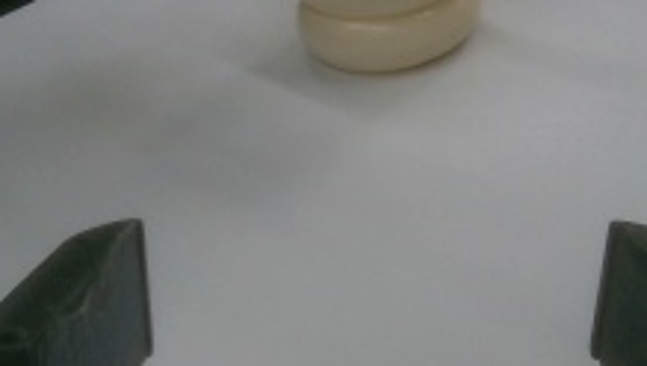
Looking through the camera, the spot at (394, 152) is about 30 centimetres away.
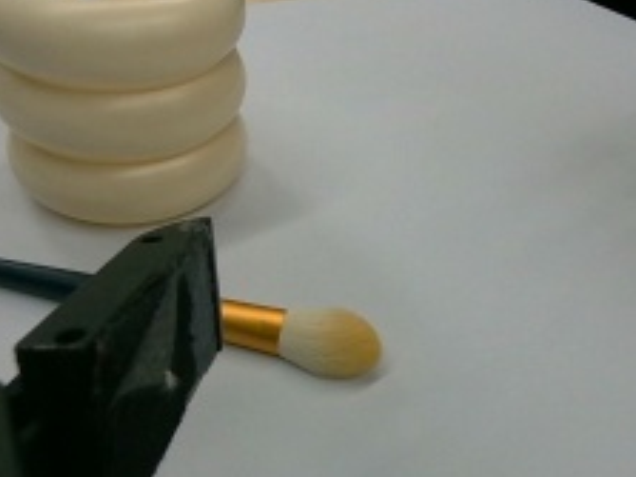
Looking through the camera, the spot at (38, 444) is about 7 centimetres away.
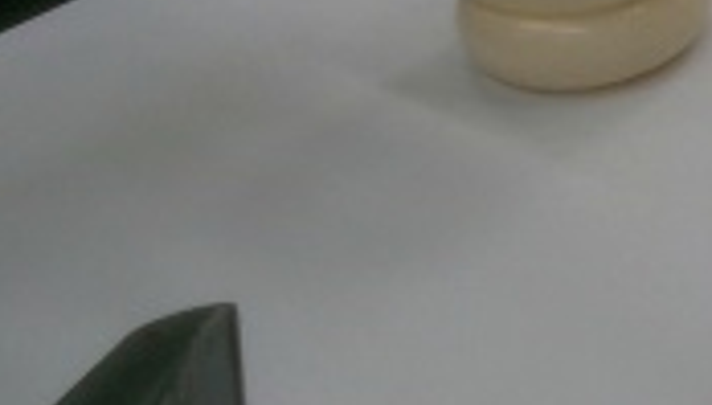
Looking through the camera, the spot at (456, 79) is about 37 centimetres away.
